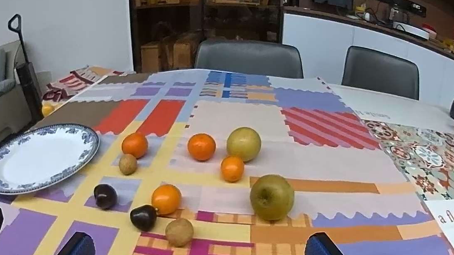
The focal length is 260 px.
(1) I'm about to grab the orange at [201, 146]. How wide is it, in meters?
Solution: 0.039 m
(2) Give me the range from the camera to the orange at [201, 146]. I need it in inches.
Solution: 14.1 in
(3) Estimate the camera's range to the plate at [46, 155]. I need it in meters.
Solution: 0.382 m
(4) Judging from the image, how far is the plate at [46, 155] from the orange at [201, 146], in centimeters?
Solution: 26.4 cm
